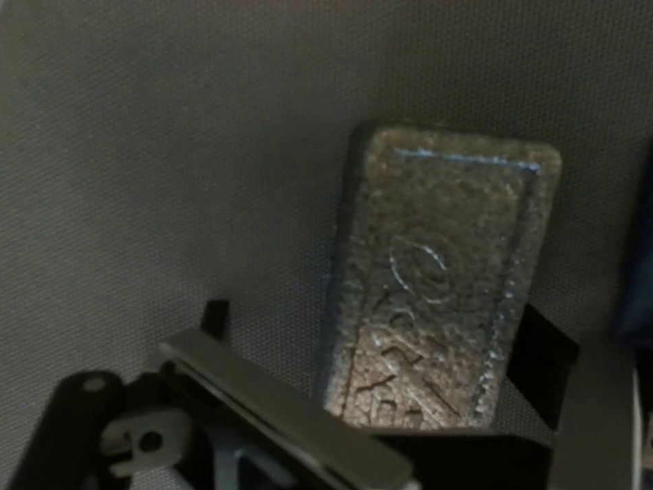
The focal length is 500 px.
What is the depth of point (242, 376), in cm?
10.1
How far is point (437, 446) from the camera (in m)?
0.090
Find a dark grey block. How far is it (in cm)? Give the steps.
Position in the image: (447, 200)
Edges: (334, 267), (526, 296)
Size in pixels = sqrt((526 - 334)^2 + (296 - 267)^2) = 194 px
Real size ≈ 5.1 cm
Depth = focal length * real size / size in pixels = 500 * 5.1 / 194 = 13.1 cm
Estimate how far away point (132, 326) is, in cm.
16.9
